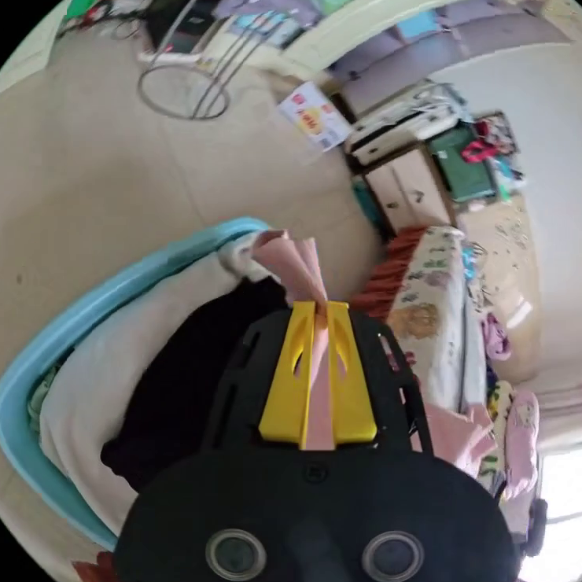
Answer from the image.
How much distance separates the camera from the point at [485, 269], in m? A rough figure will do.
1.16 metres
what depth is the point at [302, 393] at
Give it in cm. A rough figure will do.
7 centimetres
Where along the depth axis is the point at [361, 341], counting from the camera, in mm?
91 millimetres
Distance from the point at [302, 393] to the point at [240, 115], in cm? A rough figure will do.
94 centimetres
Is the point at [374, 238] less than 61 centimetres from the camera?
no
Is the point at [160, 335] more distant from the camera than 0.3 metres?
no
